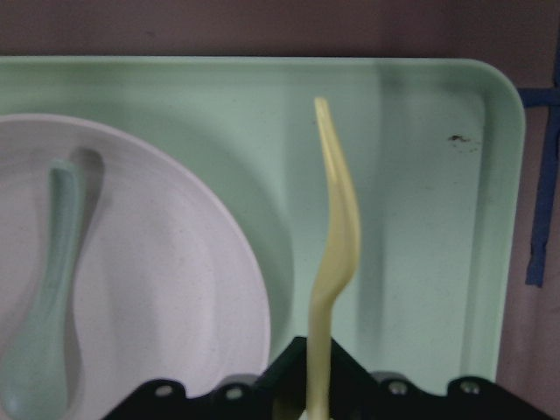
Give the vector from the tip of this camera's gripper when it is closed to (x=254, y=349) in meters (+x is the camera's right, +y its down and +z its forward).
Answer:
(-0.027, 0.017, 0.059)

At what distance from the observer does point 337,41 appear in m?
0.201

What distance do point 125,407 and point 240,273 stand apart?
4.58 inches

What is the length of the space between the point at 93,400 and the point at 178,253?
98 mm

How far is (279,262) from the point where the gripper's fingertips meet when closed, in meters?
0.065

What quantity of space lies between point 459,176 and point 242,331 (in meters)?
0.143

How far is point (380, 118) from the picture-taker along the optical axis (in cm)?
20.8

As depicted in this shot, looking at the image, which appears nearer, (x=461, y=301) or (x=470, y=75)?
(x=470, y=75)

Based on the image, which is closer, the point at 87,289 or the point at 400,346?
the point at 87,289

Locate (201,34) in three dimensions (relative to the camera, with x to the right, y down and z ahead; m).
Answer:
(-0.039, -0.085, 0.196)

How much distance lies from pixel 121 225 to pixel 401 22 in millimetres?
173

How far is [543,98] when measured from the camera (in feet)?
0.701

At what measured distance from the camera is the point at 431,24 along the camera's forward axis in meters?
0.203

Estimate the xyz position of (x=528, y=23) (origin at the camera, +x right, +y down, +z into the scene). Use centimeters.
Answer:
(12.6, -9.6, 20.7)

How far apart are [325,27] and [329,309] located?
0.135 metres

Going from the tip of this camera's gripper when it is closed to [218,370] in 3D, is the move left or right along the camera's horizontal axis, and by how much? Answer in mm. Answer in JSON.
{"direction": "left", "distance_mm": 47}

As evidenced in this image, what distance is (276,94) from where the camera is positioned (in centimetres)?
20.2

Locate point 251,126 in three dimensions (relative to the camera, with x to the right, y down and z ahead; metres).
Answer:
(-0.015, -0.042, 0.204)

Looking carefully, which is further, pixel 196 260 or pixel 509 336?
pixel 509 336

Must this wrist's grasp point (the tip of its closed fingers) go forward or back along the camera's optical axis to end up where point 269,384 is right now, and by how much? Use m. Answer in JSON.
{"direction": "back", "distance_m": 0.047}

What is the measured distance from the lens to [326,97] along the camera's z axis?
8.03 inches

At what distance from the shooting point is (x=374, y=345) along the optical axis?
23.1 cm

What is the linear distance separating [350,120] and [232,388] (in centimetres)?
14.4

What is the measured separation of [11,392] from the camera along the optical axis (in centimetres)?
21.6

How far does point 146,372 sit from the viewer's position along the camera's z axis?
22.1 centimetres
